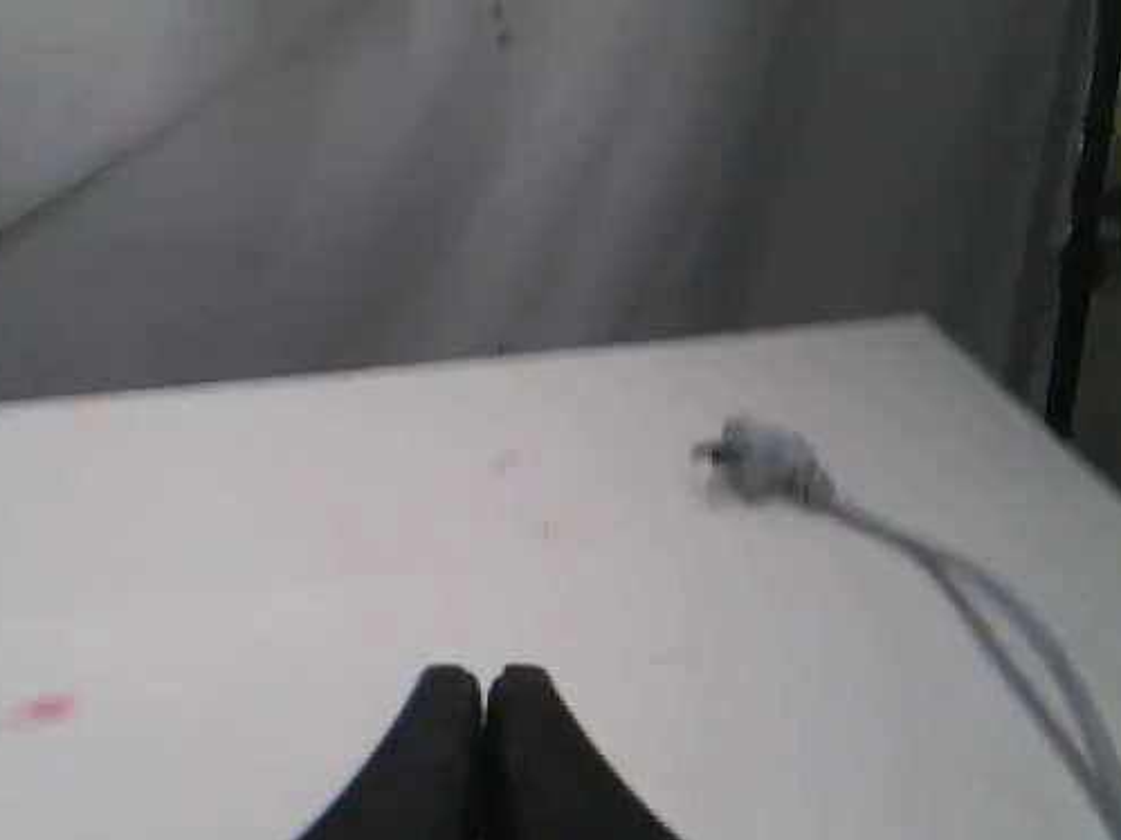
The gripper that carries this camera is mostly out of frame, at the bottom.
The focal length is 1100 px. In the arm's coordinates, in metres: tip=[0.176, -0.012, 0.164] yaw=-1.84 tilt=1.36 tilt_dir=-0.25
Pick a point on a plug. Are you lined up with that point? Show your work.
Plug: pixel (762, 461)
Going straight down, the gripper lands: below the image
Error right in the image ≈ 0.127 m
Error up in the image ≈ 0.364 m
Image right, in the arm's axes = (cos(yaw), sin(yaw)) = (cos(-1.84), sin(-1.84)) = (-0.266, -0.964)
Image up, in the arm's axes = (-sin(yaw), cos(yaw)) = (0.964, -0.266)
Move = error right × image right + error up × image up = 0.127 × (-0.266, -0.964) + 0.364 × (0.964, -0.266) = (0.317, -0.219) m
Goal = tip + move = (0.176, -0.012) + (0.317, -0.219) = (0.493, -0.231) m
Length of the move = √(0.317² + (-0.219)²) = 0.385 m
Lined up (within 0.02 m)? 0.385 ≥ 0.02, so no
